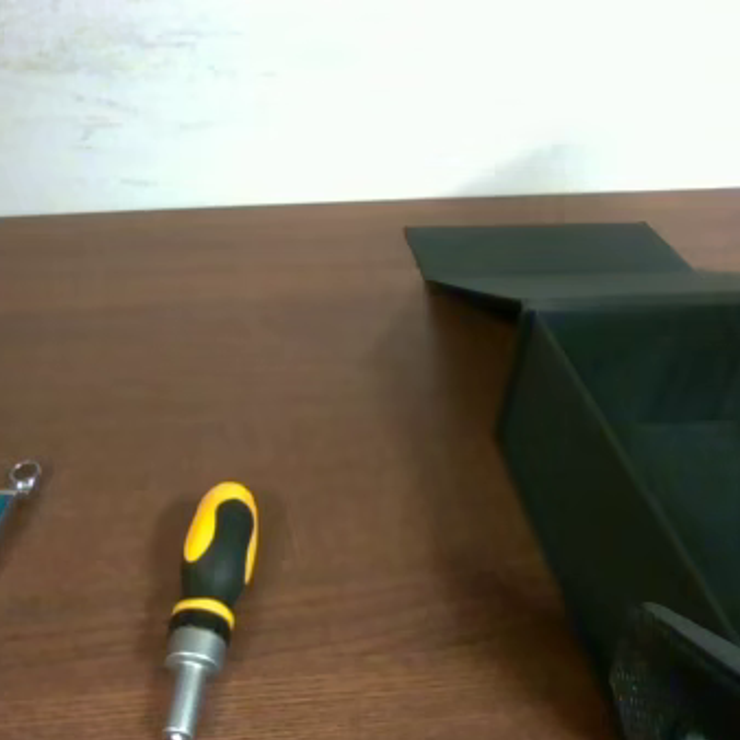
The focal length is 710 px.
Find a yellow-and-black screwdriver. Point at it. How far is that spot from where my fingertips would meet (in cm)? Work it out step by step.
Where the fingertips would meet: at (278, 647), depth ≈ 9.5 cm
Yellow-and-black screwdriver: at (224, 533), depth ≈ 29.3 cm
Forward = object depth - fingertip depth = 29.3 - 9.5 = 19.8 cm
Right of the fingertips ≈ -2.4 cm
Down from the fingertips ≈ 2.3 cm
Total distance = √(forward² + right² + down²) = √(19.8² + (-2.4)² + 2.3²) = 20.1 cm
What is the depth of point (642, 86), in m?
0.575
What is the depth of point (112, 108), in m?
0.539
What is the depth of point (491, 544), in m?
0.327
